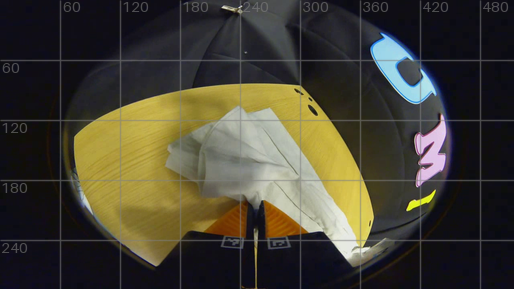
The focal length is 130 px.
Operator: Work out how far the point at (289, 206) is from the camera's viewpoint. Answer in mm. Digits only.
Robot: 167
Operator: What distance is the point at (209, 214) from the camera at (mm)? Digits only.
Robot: 114
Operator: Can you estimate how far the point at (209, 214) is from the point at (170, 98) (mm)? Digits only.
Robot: 187
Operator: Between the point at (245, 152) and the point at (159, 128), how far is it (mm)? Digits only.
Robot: 121
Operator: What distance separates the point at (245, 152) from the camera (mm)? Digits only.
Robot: 170
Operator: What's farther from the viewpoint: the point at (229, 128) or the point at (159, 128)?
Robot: point at (229, 128)
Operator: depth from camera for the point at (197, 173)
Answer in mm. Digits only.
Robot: 125
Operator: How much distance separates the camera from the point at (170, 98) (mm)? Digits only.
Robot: 149
